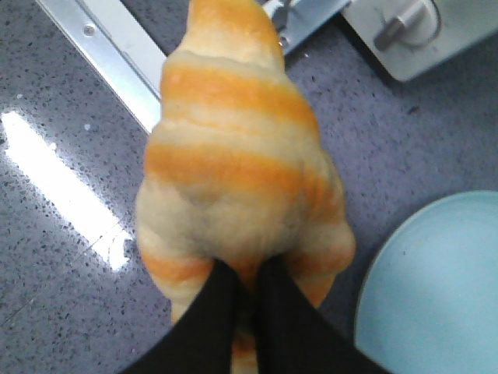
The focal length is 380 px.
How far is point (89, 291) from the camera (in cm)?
25.7
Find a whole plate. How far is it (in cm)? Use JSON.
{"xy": [428, 312], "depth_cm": 30.0}
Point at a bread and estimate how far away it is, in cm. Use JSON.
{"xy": [241, 188], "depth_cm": 10.5}
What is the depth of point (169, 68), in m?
0.12
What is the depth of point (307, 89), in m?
0.30
